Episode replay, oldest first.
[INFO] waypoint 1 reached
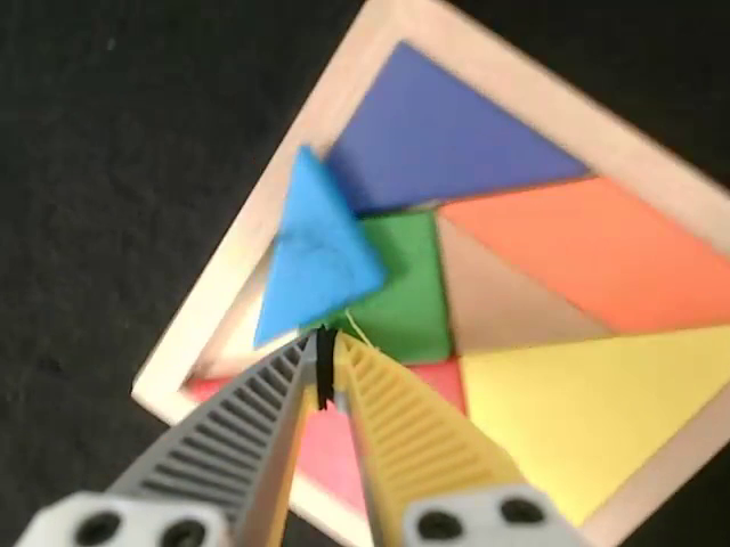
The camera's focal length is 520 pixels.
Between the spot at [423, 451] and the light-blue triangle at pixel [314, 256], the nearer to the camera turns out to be the spot at [423, 451].
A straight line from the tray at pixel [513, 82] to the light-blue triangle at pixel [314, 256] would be fifty-nine millimetres long.
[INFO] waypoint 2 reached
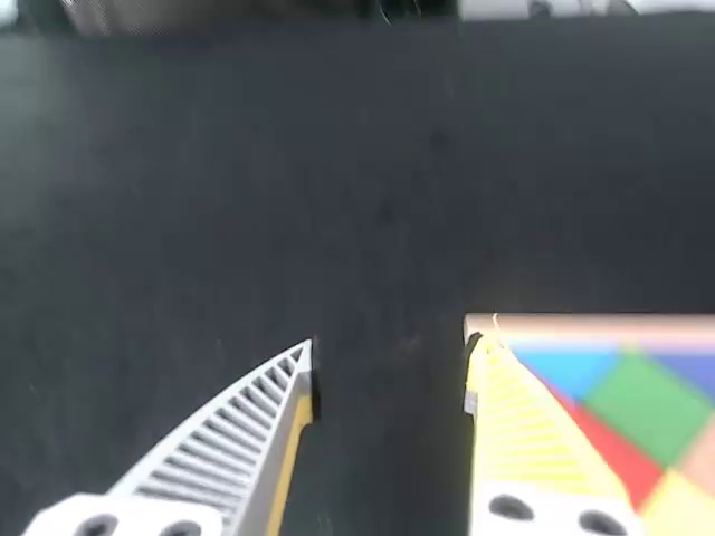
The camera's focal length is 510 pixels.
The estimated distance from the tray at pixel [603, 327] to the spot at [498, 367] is one hundred twenty-one millimetres.
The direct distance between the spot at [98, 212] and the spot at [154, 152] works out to forty-seven millimetres.
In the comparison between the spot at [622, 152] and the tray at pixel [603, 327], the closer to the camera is the tray at pixel [603, 327].
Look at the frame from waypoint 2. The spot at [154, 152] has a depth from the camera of two hundred eighty millimetres.
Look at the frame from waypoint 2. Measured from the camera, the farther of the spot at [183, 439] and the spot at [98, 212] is the spot at [98, 212].
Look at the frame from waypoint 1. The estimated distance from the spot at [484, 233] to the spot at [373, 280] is twenty-eight millimetres.
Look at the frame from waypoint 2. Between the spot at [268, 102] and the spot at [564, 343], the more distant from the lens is the spot at [268, 102].
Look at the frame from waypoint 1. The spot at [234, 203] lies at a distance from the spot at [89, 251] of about forty millimetres.
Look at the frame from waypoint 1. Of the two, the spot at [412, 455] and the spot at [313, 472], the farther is the spot at [313, 472].
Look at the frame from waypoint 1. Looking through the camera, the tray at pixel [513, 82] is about one hundred fourteen millimetres away.
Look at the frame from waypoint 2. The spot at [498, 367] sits one hundred eleven millimetres from the camera.
